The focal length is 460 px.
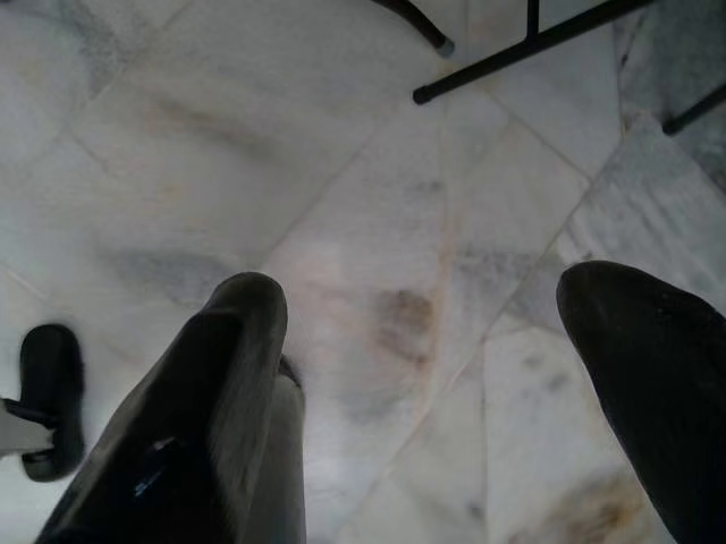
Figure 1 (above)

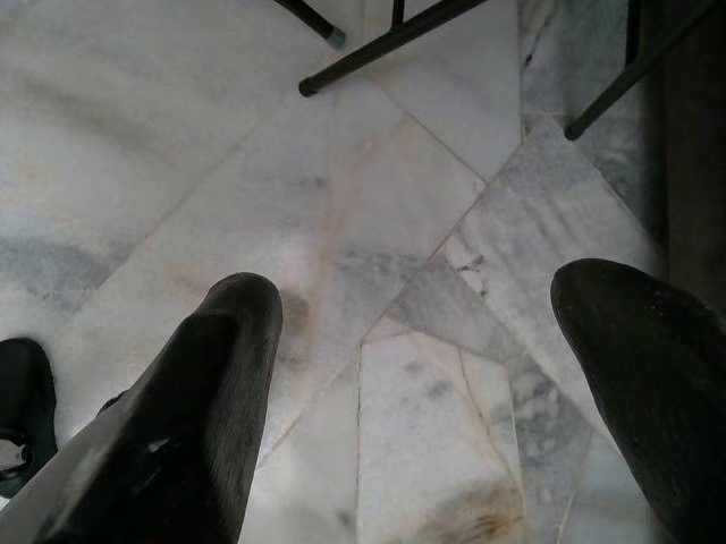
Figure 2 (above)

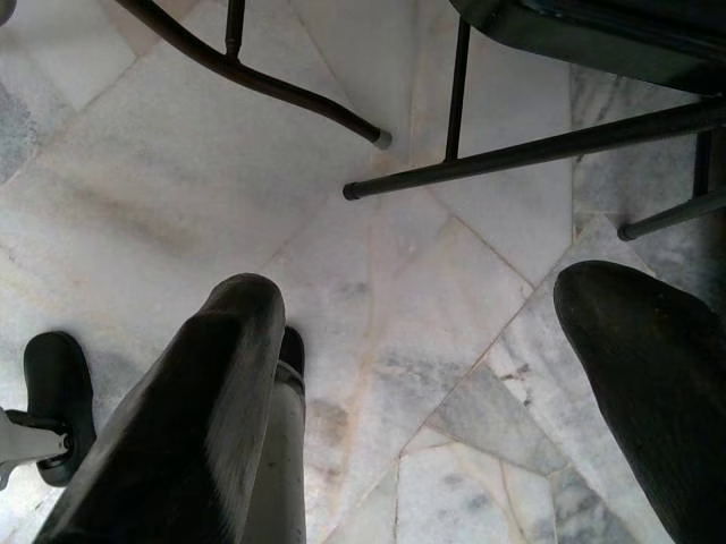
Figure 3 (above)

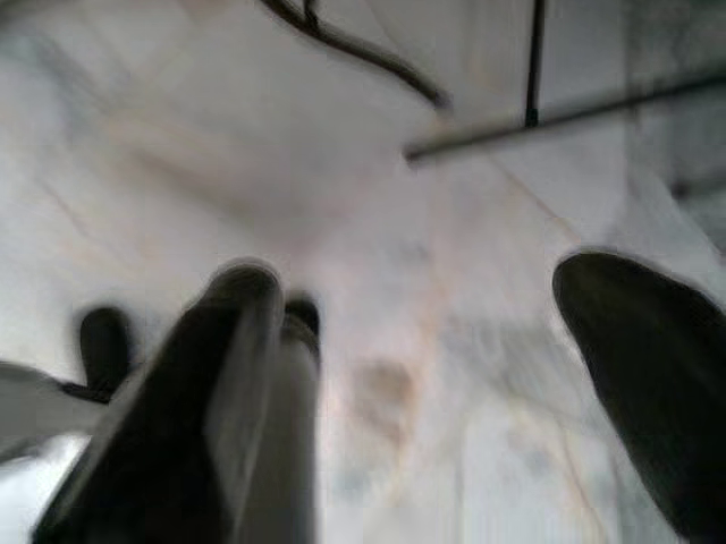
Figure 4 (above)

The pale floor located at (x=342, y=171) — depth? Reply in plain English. Estimated at 25.0 inches.
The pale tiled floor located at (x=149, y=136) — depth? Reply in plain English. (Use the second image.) Estimated at 24.5 inches.
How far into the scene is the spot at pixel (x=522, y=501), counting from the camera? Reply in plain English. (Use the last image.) It's about 25.8 inches away.
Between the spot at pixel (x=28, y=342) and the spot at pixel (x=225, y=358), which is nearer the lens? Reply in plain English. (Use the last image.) The spot at pixel (x=225, y=358) is the nearer one.
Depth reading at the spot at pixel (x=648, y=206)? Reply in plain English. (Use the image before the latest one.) That's 28.2 inches.
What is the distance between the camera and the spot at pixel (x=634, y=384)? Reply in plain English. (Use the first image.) Close to 3.0 inches.
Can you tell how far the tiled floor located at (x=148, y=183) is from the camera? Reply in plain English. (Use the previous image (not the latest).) It's roughly 24.1 inches from the lens.
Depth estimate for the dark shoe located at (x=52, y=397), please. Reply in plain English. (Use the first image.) 22.2 inches or so.
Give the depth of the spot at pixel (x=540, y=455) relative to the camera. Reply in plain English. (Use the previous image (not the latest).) 26.4 inches.
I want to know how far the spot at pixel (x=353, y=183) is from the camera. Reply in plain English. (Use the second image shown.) I'd say 26.5 inches.
